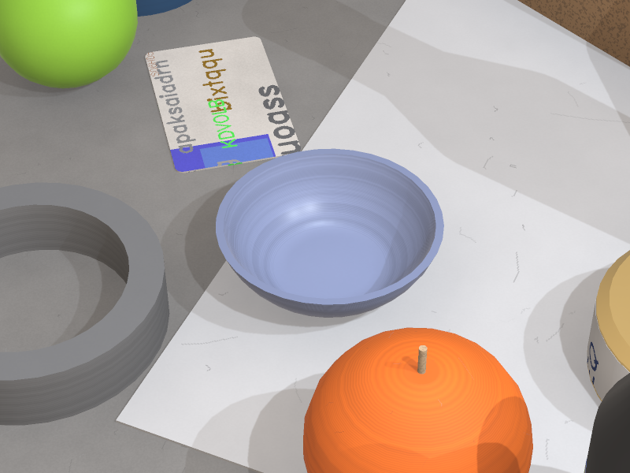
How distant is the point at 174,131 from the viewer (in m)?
0.633

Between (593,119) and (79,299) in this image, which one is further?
(593,119)

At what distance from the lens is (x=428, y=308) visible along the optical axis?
55.5 cm

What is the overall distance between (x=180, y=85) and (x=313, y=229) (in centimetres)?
11.5

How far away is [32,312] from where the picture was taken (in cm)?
55.7

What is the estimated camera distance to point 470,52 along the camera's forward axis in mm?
672

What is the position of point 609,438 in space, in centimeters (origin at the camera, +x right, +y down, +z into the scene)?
(7.2, 5.0, 36.2)

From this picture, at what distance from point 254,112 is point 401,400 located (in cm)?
23.5

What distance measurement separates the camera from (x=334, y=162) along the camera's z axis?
1.905 ft

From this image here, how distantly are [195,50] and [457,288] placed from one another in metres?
0.189

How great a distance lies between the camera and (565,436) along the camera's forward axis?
51.0 cm

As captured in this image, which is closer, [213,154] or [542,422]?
[542,422]

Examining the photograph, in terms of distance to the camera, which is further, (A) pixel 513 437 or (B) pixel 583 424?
(B) pixel 583 424

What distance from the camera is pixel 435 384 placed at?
0.440 metres

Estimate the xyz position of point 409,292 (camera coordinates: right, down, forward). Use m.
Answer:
(0.036, 0.021, 0.561)

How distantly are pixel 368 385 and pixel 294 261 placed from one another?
0.433ft

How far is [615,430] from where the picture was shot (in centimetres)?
36.1
